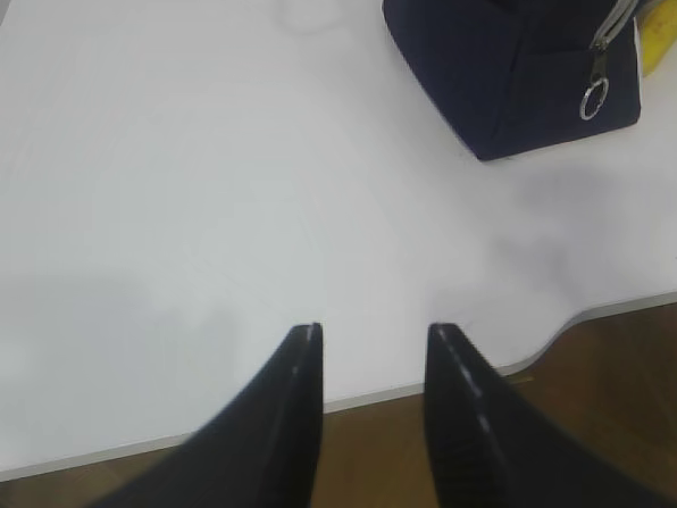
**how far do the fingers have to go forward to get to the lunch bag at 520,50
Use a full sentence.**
Along the gripper's pointing direction, the lunch bag at 520,50 lies ahead of the fingertips by 28.5 cm.

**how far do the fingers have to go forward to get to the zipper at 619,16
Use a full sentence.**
Along the gripper's pointing direction, the zipper at 619,16 lies ahead of the fingertips by 29.0 cm.

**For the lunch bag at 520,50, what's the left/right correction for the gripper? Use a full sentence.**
With respect to the gripper tips, the lateral displacement of the lunch bag at 520,50 is 9.9 cm right.

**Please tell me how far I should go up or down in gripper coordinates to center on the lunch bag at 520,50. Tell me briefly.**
It's 4.5 cm up.

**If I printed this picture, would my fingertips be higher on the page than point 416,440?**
Yes.

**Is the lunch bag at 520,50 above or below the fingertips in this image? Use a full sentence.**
The lunch bag at 520,50 appears above the fingertips in the image.

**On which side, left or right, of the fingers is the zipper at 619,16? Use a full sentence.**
Horizontally, the zipper at 619,16 is offset from the gripper to the right.

